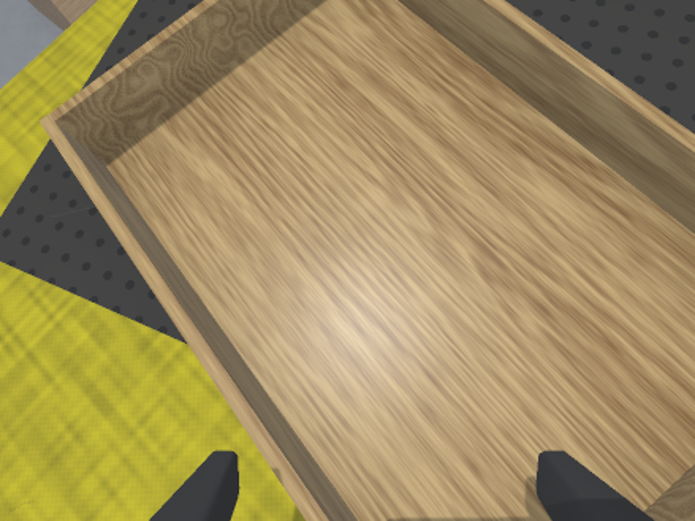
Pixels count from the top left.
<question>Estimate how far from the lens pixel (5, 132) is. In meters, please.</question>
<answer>Looking through the camera, pixel (5, 132) is about 0.224 m away.</answer>
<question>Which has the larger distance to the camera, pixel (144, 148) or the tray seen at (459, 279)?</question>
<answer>Of pixel (144, 148) and the tray seen at (459, 279), the one sitting further away is pixel (144, 148).</answer>
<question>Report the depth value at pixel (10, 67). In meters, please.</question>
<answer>The distance from the camera to pixel (10, 67) is 1.515 m.</answer>
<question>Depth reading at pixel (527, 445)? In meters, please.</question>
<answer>Pixel (527, 445) sits 0.144 m from the camera.</answer>
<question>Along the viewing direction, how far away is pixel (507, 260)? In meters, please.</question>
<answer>Relative to the camera, pixel (507, 260) sits at a depth of 0.165 m.</answer>
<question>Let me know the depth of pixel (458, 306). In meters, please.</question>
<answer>The distance between the camera and pixel (458, 306) comes out to 0.162 m.</answer>
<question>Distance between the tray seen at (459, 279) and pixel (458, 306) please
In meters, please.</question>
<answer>The Euclidean distance from the tray seen at (459, 279) to pixel (458, 306) measures 0.010 m.</answer>
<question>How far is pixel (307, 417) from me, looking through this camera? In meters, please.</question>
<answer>Pixel (307, 417) is at a depth of 0.156 m.</answer>
